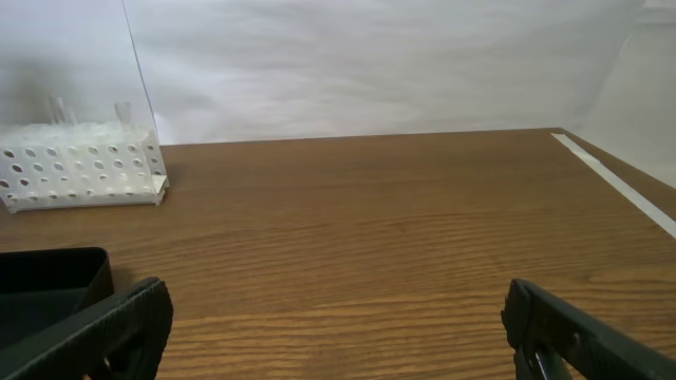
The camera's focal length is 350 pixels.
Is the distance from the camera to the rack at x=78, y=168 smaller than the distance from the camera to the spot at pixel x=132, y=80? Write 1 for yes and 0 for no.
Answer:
1
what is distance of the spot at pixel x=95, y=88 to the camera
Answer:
54.1 cm
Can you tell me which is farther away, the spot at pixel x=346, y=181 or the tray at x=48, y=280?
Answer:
The spot at pixel x=346, y=181
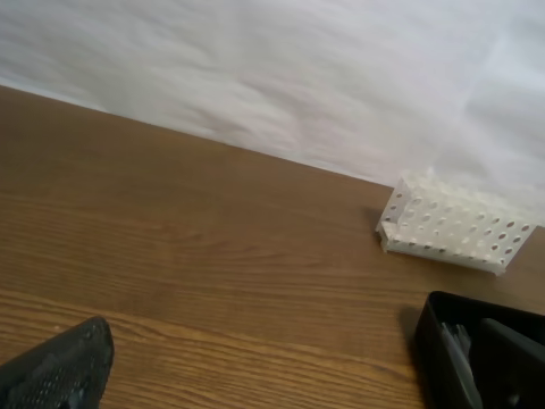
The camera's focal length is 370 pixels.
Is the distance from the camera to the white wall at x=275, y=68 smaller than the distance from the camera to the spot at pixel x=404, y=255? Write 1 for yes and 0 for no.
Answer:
0
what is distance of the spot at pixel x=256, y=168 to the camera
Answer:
58.1 cm
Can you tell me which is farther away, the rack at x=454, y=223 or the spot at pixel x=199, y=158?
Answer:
The spot at pixel x=199, y=158
